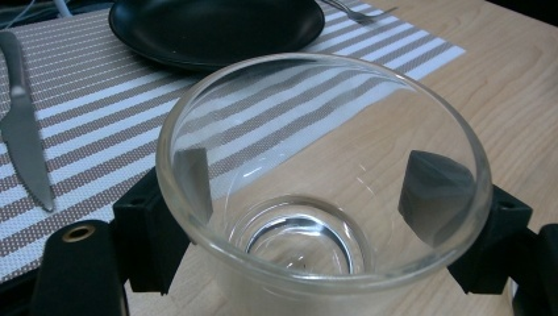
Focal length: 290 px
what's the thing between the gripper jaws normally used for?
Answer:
holding drinks
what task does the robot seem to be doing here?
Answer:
It seems to be handling a clear cup while setting a table.
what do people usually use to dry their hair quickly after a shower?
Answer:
a hair dryer
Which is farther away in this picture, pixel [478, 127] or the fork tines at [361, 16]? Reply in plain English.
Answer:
The fork tines at [361, 16] is the more distant one.
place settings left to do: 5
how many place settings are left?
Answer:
5 place settings
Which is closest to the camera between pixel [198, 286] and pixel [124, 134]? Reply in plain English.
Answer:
Pixel [198, 286] is the nearer one.
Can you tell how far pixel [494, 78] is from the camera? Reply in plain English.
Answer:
About 29.2 centimetres from the camera.
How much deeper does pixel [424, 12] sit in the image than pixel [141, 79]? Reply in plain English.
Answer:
Close to 13.5 centimetres.
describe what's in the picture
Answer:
A gripper has a clear cup between its jaws above a wooden table, with a black plate, a knife and a fork on or near a striped placemat.
